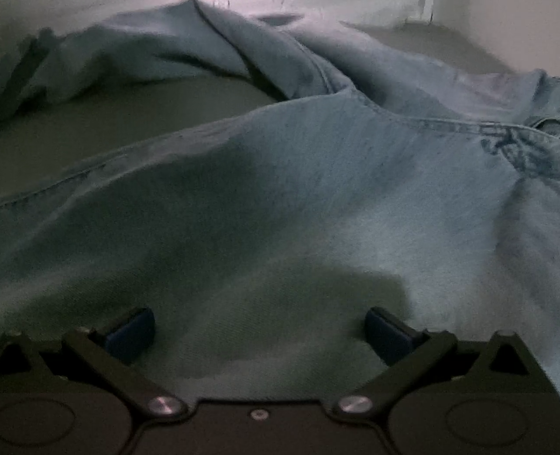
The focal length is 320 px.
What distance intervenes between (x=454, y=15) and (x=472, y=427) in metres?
0.757

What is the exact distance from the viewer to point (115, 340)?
0.307 ft

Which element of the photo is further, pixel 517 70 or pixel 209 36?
pixel 517 70

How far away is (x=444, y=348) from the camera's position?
7.8 cm

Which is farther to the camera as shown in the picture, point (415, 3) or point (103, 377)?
point (415, 3)

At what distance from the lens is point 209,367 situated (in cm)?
13.6

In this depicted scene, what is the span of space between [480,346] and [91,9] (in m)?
0.588

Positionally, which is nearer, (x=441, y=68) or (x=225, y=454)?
(x=225, y=454)

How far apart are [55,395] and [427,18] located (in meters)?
0.728

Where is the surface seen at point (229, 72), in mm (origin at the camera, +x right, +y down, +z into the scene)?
(-57, -180, 345)

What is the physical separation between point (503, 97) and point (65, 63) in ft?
1.643

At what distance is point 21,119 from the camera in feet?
0.997

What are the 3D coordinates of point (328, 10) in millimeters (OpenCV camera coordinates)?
(88, -368, 459)

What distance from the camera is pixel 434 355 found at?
0.247 ft

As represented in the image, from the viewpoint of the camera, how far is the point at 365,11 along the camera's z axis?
18.30 inches

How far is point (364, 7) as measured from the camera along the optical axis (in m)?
0.461

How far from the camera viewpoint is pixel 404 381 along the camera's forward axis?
65mm
